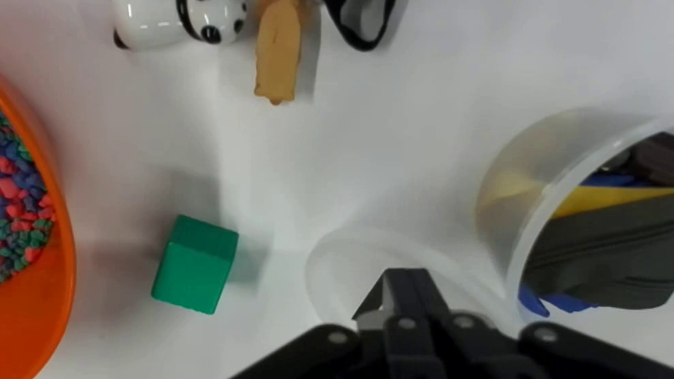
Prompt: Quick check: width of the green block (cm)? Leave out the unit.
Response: 2.8

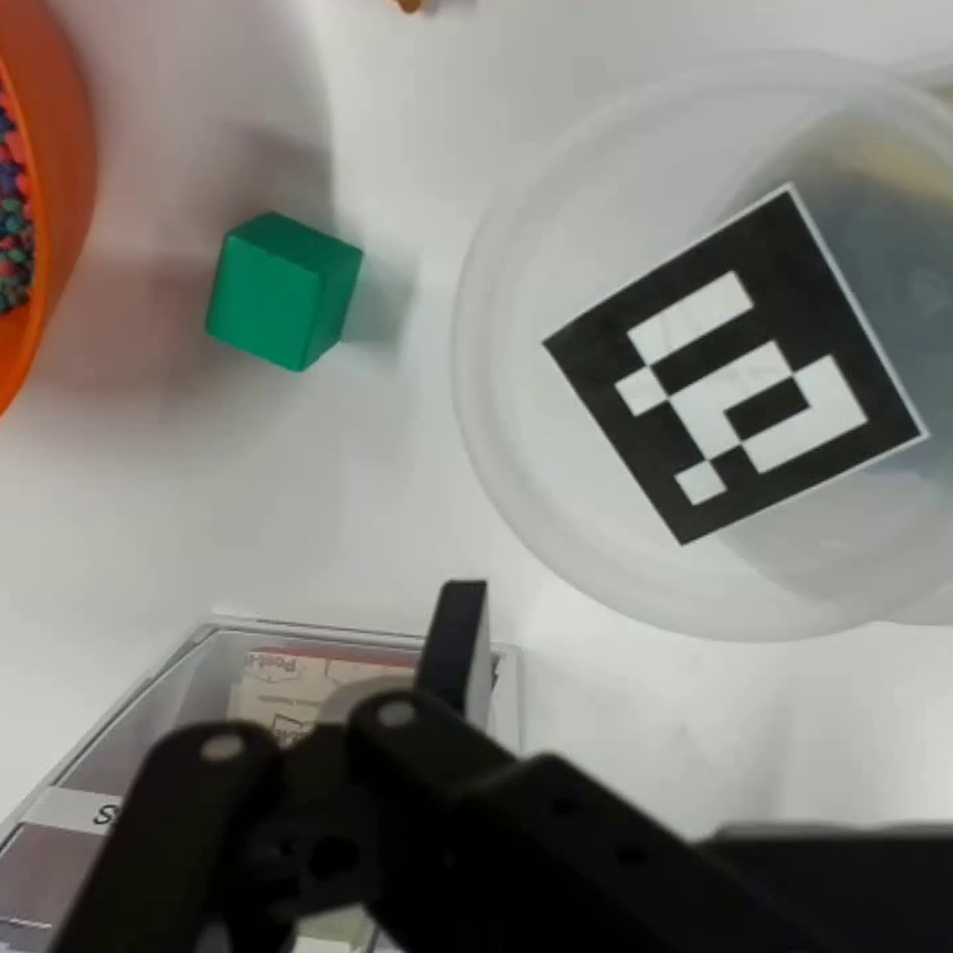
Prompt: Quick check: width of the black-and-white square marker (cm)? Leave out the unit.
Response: 5.8

